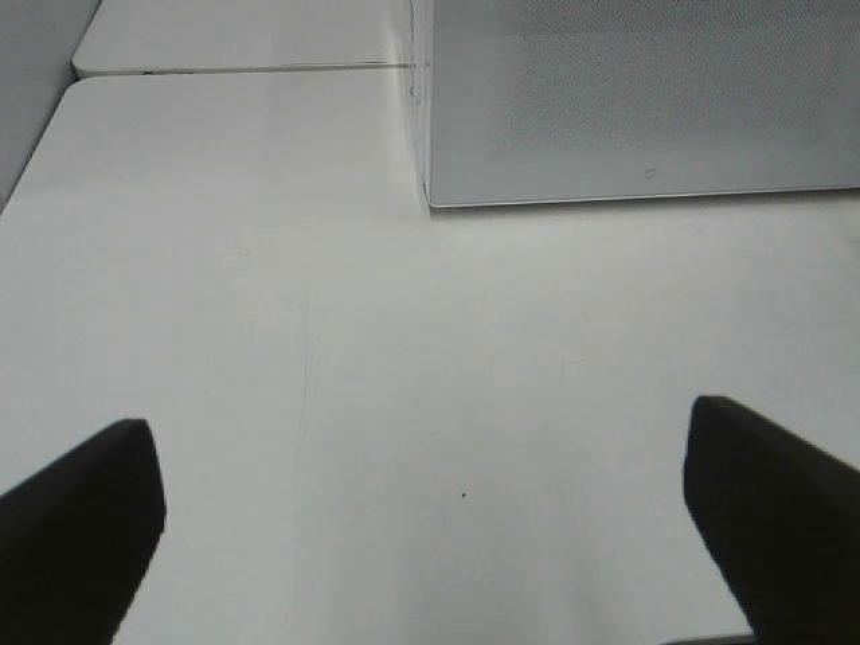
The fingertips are 26 centimeters off the table.
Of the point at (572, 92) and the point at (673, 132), the point at (572, 92) is higher.
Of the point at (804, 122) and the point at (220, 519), the point at (220, 519) is lower.
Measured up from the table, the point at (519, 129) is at 9 centimeters.
